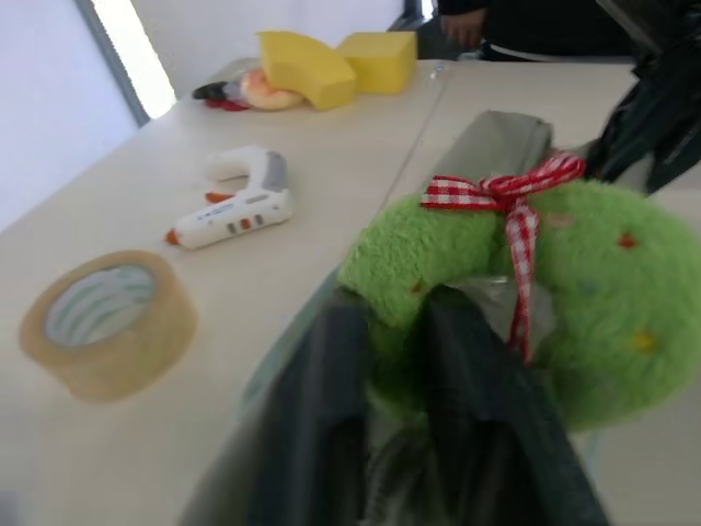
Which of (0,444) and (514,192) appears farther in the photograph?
(0,444)

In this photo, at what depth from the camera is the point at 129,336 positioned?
0.919 ft

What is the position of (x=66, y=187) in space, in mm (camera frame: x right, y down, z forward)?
(-336, -92, 504)

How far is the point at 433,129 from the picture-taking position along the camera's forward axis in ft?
1.658

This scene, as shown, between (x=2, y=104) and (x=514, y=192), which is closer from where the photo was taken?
(x=514, y=192)

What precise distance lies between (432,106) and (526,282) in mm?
517

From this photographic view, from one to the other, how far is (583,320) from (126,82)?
36.11 inches

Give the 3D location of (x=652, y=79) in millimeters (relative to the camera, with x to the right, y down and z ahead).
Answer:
(112, -69, 158)

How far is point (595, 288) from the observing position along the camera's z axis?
0.250 ft

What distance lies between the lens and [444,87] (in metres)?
0.597

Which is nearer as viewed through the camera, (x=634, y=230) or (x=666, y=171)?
(x=634, y=230)

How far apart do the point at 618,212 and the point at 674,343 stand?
0.082 feet

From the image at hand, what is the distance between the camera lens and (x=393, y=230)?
8.7 centimetres

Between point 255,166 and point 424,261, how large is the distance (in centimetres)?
38.2

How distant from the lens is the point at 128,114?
0.814 m

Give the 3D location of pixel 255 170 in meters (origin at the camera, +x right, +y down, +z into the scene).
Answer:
(-0.095, -0.095, 0.432)

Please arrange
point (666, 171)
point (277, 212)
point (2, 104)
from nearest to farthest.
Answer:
point (666, 171) < point (277, 212) < point (2, 104)

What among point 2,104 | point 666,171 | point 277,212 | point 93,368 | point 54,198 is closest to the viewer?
point 666,171

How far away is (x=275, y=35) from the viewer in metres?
0.542

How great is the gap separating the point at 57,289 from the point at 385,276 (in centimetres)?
31.3

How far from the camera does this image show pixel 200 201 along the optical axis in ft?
1.463

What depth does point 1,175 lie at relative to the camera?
0.625 meters

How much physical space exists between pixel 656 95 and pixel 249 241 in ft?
1.033
